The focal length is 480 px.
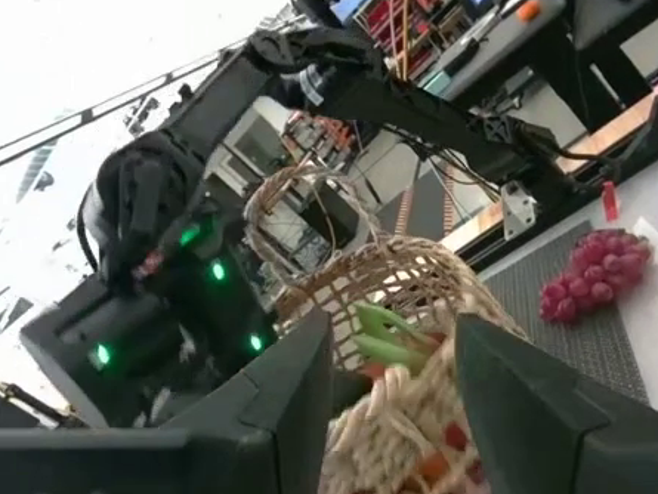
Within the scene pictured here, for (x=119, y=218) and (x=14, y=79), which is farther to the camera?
(x=14, y=79)

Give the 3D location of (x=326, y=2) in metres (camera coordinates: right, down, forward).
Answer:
(-0.005, -0.556, 1.086)

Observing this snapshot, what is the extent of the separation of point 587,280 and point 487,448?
42.9 centimetres

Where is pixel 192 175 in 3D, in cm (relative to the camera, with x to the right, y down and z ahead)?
(-8.9, -4.7, 32.1)

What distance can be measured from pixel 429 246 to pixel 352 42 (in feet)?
0.652

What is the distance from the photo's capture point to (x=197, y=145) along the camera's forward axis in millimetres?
343

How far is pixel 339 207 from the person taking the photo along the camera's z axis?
435.7 centimetres

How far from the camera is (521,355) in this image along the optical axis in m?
0.079

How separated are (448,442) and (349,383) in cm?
7.5

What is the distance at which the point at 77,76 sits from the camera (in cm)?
361.7

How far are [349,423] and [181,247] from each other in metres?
0.153

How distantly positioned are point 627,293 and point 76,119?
394.3cm

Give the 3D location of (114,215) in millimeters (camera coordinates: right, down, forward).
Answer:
(-131, -19, 298)

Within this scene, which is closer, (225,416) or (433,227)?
(225,416)

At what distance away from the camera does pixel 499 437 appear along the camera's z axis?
80 millimetres

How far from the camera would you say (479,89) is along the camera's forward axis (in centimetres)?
96.4

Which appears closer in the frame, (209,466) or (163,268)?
(209,466)

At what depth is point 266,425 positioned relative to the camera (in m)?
0.059

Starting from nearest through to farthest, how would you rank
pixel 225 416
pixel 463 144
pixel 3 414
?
pixel 225 416 → pixel 463 144 → pixel 3 414

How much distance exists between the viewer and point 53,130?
3.465m

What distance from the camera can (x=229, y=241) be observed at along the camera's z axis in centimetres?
32.9

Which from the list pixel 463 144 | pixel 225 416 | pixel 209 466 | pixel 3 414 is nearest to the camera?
pixel 209 466

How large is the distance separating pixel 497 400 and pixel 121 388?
0.247m
